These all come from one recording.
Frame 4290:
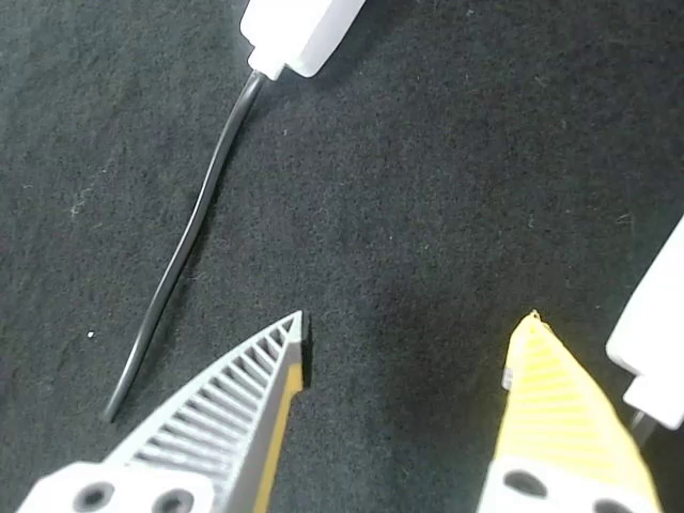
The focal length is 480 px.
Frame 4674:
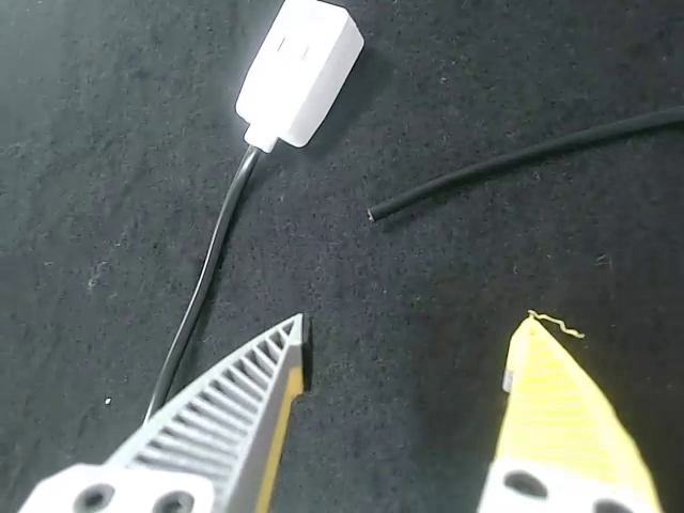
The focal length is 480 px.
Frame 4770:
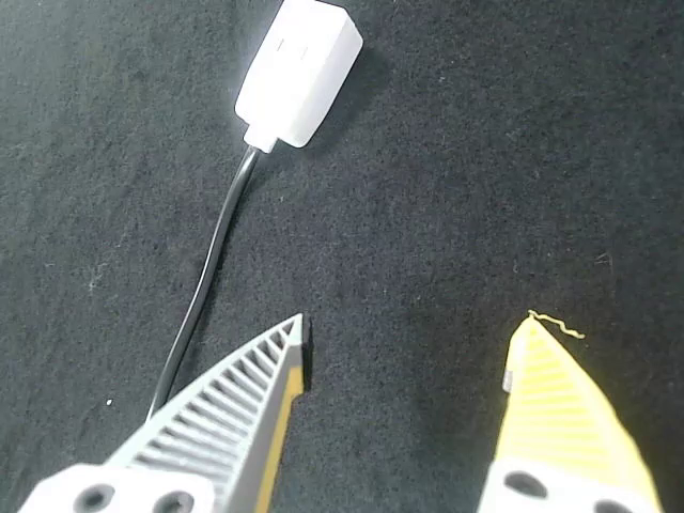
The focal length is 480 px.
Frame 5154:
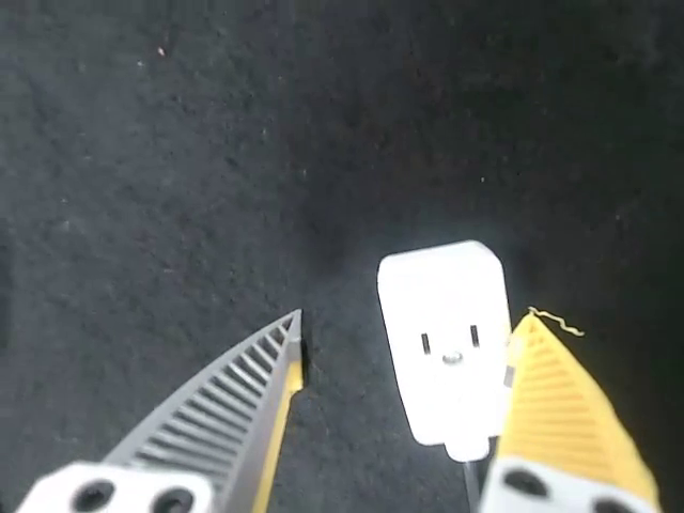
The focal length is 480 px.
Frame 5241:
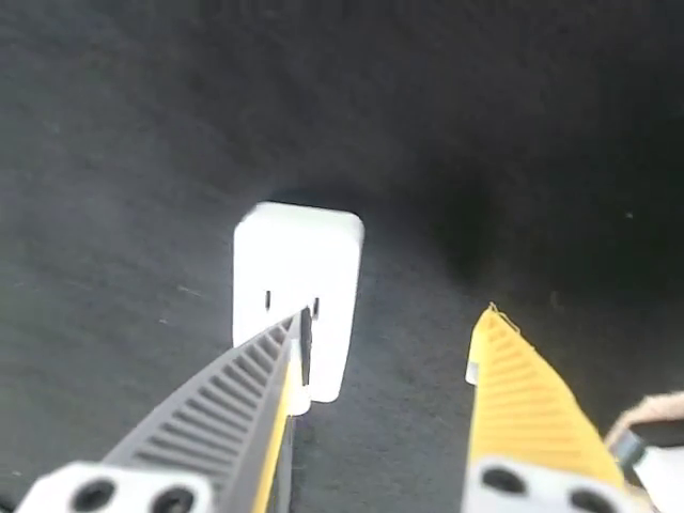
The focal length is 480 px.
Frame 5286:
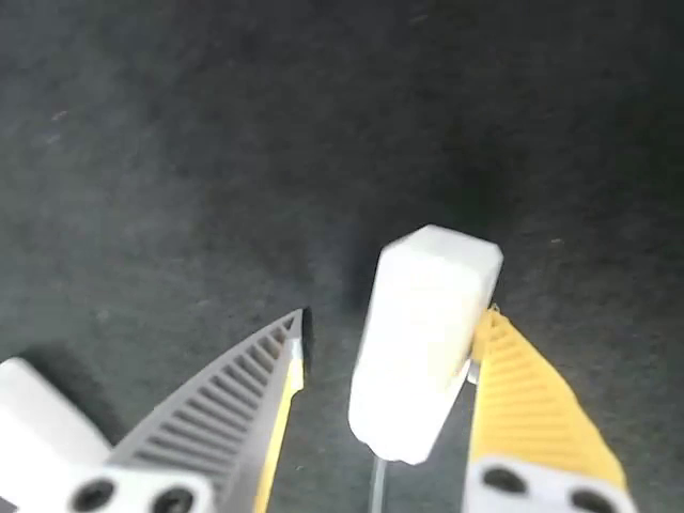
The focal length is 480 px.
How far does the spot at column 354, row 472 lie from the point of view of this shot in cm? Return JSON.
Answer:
{"value_cm": 16.2}
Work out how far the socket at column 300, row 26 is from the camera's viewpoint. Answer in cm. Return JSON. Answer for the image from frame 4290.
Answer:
{"value_cm": 16.3}
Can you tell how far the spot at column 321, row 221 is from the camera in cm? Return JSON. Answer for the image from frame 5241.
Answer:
{"value_cm": 12.7}
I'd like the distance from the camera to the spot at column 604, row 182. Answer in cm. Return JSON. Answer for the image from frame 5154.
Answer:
{"value_cm": 13.0}
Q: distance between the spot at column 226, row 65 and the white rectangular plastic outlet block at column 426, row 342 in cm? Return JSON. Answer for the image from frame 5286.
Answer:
{"value_cm": 8.3}
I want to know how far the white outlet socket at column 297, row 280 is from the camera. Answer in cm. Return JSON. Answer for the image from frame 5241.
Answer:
{"value_cm": 12.6}
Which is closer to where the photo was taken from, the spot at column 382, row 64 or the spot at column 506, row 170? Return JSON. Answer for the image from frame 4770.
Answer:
{"value": "spot at column 506, row 170"}
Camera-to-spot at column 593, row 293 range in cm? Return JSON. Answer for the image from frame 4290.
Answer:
{"value_cm": 13.6}
